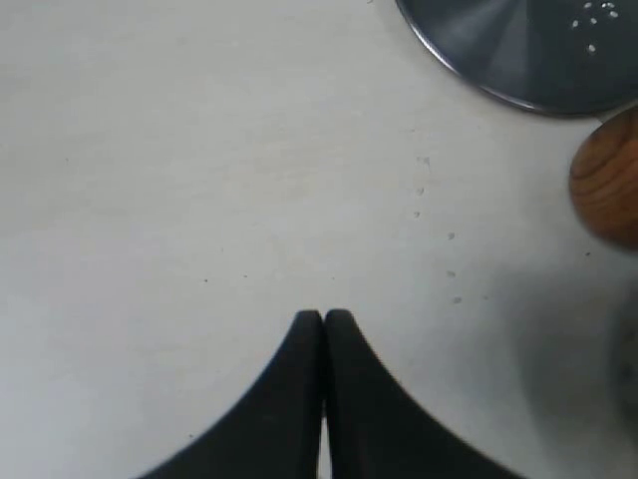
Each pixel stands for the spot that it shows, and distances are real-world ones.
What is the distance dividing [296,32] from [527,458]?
10.20 inches

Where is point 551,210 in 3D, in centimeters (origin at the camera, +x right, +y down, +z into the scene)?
(13.4, -0.4, 28.4)

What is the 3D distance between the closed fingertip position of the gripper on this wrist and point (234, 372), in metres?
0.128

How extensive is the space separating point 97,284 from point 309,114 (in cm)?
14.1

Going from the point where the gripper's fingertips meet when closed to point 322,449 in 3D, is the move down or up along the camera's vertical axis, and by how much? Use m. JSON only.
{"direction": "down", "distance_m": 0.017}

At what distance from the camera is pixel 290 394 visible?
0.261ft

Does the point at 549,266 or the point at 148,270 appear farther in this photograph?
the point at 549,266

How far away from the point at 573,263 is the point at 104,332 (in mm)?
248

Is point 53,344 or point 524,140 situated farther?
point 524,140

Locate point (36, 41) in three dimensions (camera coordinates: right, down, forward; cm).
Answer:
(-14.9, -9.3, 26.2)

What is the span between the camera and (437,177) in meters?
0.278

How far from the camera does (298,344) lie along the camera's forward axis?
97 mm

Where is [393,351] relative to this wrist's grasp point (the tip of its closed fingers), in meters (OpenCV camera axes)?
(0.036, 0.036, 0.129)

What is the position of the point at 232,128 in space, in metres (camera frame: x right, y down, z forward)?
(-0.046, -0.048, 0.267)

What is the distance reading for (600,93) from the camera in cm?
30.2

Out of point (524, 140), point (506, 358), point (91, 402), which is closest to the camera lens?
point (91, 402)

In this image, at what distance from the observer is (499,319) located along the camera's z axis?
0.262m

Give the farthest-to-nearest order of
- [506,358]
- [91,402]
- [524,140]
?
[524,140] > [506,358] > [91,402]

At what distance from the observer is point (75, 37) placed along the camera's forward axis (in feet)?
0.874

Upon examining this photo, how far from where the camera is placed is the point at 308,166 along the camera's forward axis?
26.8cm

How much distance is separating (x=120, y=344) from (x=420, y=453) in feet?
0.651

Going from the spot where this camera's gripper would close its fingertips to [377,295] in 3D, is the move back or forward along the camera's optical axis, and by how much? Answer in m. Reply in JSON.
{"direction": "forward", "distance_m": 0.135}

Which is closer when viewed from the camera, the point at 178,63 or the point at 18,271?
the point at 18,271

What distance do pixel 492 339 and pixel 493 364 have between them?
0.49 inches

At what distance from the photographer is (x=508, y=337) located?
0.260 m

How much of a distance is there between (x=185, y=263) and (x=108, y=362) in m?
0.056

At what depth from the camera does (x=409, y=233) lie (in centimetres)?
26.7
